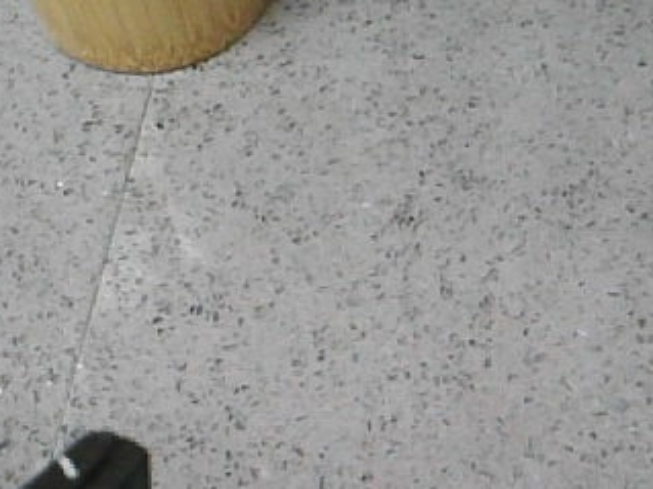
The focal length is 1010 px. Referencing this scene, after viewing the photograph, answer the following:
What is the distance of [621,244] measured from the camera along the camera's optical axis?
0.916 ft

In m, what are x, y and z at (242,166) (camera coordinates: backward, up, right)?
(-0.305, 0.023, -0.025)

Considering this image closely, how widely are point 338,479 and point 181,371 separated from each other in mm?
53

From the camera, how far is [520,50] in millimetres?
319

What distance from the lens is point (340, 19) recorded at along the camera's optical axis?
0.332m

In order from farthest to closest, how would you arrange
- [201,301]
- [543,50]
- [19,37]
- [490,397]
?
[19,37] > [543,50] > [201,301] > [490,397]

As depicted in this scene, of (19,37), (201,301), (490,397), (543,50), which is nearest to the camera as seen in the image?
(490,397)

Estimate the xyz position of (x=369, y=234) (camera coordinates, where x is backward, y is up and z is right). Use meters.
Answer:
(-0.289, 0.003, 0.012)

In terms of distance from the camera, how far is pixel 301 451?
25.8 cm

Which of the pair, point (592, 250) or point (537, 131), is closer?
point (592, 250)

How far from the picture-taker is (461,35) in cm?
32.4

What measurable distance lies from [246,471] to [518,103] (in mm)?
138

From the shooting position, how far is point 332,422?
0.858 ft

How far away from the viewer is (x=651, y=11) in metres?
0.321

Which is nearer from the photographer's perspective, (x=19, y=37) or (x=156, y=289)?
(x=156, y=289)

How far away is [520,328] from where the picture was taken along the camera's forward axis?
0.269m

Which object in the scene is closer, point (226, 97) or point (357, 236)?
point (357, 236)

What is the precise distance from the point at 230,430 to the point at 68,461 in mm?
159

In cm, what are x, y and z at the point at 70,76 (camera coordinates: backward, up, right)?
(-33.0, 5.4, -8.2)

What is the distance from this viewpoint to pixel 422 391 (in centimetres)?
26.3

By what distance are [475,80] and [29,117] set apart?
0.461 ft

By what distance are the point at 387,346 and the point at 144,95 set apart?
0.118 metres

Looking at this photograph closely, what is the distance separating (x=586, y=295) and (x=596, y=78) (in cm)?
7.7
